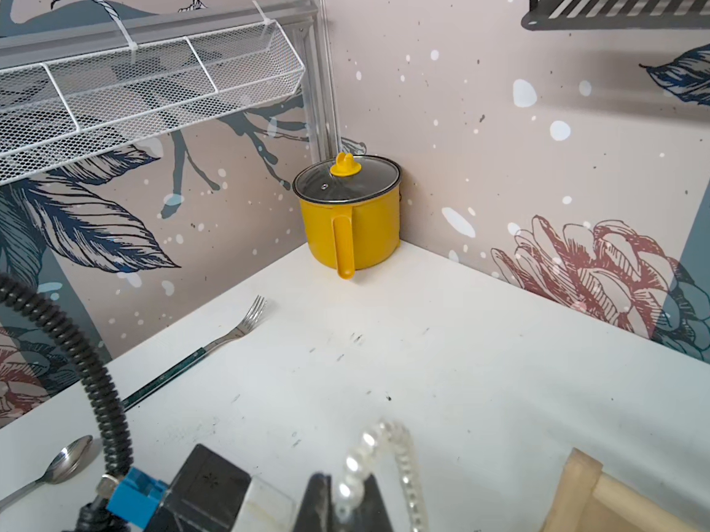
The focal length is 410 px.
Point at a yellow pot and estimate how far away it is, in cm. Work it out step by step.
Pixel: (347, 190)
Edges: (305, 226), (399, 200)
Apparent size = √((399 − 305)² + (226 − 200)²) = 98 px
Real size ≈ 14.7 cm
Distance from the camera = focal length × real size / apparent size = 410 × 14.7 / 98 = 61.5 cm
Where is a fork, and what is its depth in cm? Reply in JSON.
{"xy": [249, 323], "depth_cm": 58.5}
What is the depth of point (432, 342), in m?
0.523
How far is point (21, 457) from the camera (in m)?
0.453
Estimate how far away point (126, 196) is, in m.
0.578
